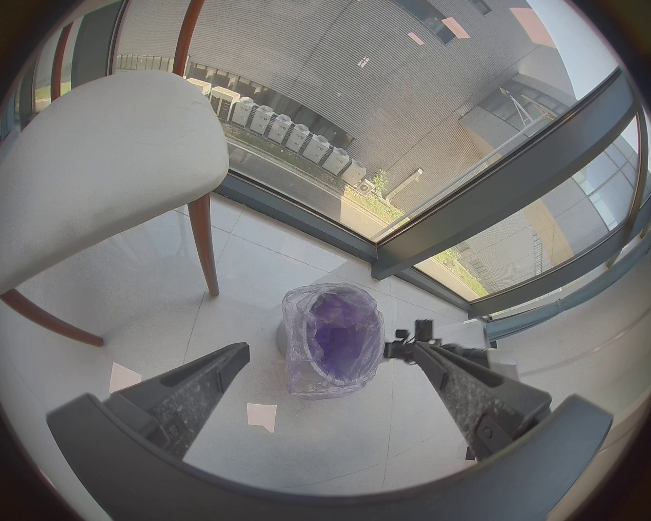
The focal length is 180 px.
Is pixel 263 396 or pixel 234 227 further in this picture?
pixel 234 227

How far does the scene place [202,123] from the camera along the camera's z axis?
0.435 feet

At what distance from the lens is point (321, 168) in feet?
1.909

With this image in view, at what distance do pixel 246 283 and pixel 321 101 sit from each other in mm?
585

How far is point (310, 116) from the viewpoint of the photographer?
0.435 meters

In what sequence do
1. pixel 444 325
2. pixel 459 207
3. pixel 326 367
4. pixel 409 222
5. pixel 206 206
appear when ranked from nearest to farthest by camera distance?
pixel 206 206
pixel 326 367
pixel 459 207
pixel 409 222
pixel 444 325

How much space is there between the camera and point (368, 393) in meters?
0.576

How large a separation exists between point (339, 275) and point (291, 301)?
16.63 inches

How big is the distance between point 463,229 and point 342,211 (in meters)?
0.471

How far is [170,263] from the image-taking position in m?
0.404

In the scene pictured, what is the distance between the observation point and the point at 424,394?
73.0cm

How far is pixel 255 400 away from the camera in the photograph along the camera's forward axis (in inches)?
15.30

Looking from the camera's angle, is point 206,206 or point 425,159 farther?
point 425,159

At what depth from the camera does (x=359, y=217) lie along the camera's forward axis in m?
0.756

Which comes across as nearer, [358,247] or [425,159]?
[425,159]

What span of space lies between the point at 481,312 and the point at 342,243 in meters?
1.695

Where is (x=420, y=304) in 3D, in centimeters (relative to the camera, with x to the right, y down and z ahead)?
(59.7, 26.9, 100.5)

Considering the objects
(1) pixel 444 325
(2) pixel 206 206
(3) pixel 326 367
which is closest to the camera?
(2) pixel 206 206

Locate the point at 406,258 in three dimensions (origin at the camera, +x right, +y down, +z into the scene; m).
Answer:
(0.332, -0.010, 0.683)

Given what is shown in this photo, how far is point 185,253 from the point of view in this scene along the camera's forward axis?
1.443ft

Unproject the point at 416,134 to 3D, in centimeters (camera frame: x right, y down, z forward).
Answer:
(28.2, -39.2, 43.3)

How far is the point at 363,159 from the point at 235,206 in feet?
1.588

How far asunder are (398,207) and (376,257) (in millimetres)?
263
